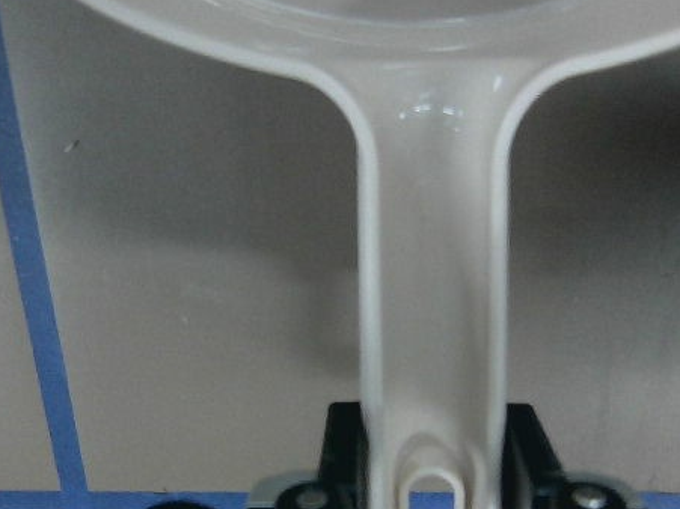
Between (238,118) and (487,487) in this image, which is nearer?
(487,487)

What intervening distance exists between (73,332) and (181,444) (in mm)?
53

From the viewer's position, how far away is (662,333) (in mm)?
223

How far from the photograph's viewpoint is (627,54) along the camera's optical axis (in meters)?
0.163

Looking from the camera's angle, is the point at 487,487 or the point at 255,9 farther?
the point at 255,9

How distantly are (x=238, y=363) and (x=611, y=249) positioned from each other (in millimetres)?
126

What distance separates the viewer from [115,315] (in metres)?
0.231

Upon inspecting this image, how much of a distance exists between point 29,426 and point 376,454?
0.150 metres

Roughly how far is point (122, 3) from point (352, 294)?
0.106 metres

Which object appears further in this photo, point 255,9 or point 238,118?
point 238,118

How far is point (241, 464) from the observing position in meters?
0.243

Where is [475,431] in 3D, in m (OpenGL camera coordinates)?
(0.030, -0.039, -0.150)

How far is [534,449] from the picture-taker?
124mm

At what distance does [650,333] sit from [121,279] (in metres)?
0.173

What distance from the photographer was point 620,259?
21.7 centimetres

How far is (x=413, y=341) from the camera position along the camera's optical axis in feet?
0.511

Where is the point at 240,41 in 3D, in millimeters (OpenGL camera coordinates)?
(-23, 49, -166)

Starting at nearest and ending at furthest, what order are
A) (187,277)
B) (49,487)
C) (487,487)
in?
1. (487,487)
2. (187,277)
3. (49,487)

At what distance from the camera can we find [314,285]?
22.5 centimetres

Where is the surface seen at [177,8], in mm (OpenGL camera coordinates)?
(-38, 57, -169)

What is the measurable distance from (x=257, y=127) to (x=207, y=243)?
0.131ft

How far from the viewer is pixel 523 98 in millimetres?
151

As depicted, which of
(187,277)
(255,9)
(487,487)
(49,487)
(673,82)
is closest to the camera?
(487,487)
